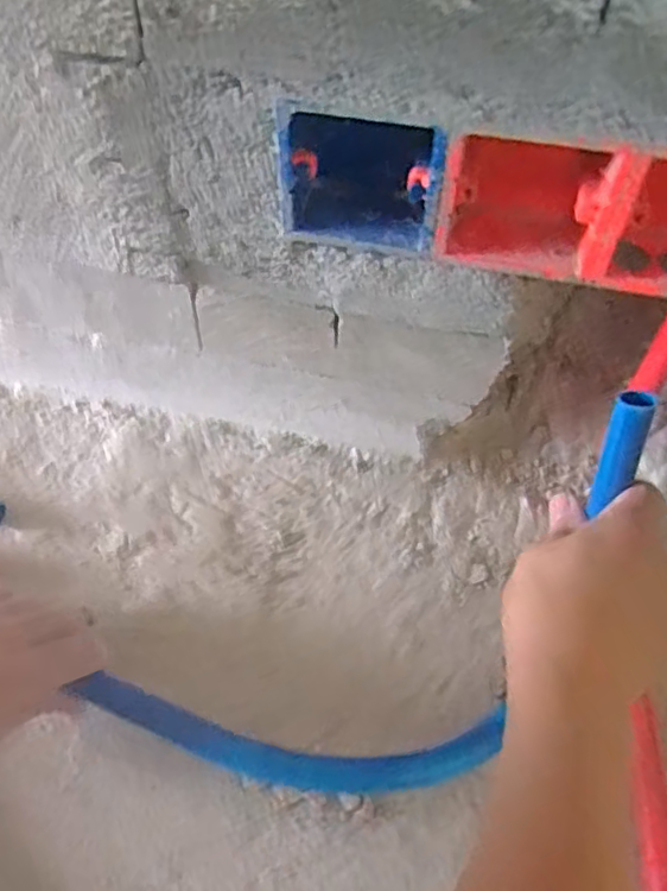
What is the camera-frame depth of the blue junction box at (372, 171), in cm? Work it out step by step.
Edges: (277, 158), (442, 185)
Real size across the line of sight ~ 9.0 cm
Apparent size = sqrt((442 - 277)**2 + (185 - 158)**2) = 167 px
Focal length ~ 710 px
Distance = focal length * real size / apparent size = 710 * 9.0 / 167 = 38.3 cm
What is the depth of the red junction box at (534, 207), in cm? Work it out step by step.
Edges: (440, 205), (584, 229)
Real size across the line of sight ~ 7.8 cm
Apparent size = sqrt((584 - 440)**2 + (229 - 205)**2) = 146 px
Distance = focal length * real size / apparent size = 710 * 7.8 / 146 = 37.9 cm
